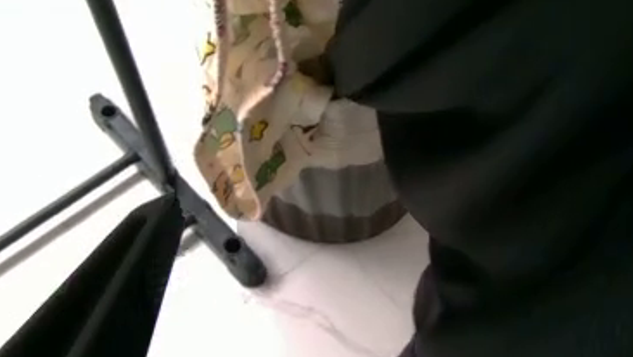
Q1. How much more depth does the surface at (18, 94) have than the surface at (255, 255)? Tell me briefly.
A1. The front-to-back separation from the surface at (255, 255) back to the surface at (18, 94) is 17.6 centimetres.

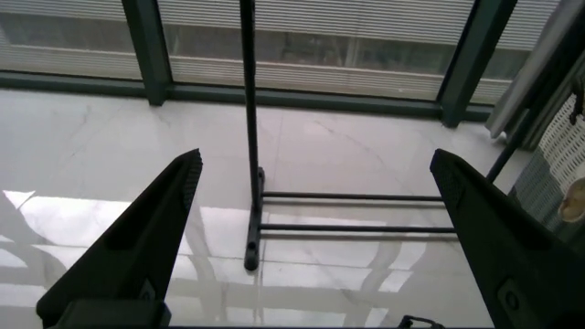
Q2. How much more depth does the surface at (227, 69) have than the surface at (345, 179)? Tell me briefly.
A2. The front-to-back separation from the surface at (345, 179) back to the surface at (227, 69) is 37.4 centimetres.

